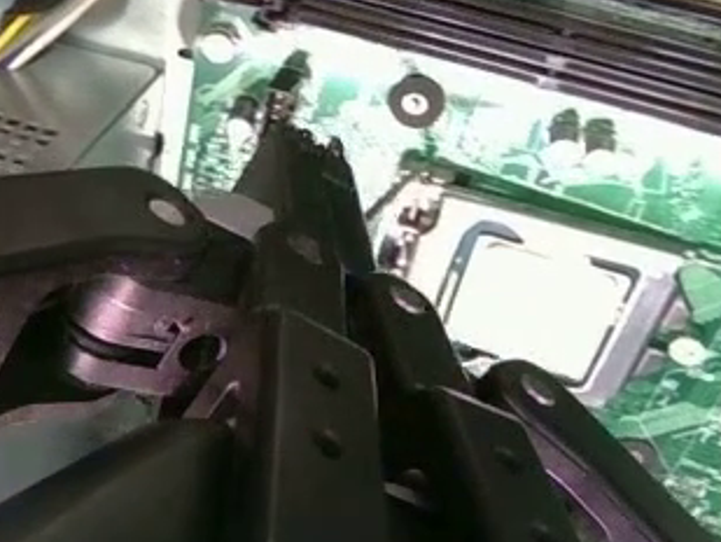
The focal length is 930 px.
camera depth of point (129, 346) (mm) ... 114
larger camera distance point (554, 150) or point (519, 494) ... point (554, 150)
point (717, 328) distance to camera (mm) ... 215
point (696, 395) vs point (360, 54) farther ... point (696, 395)
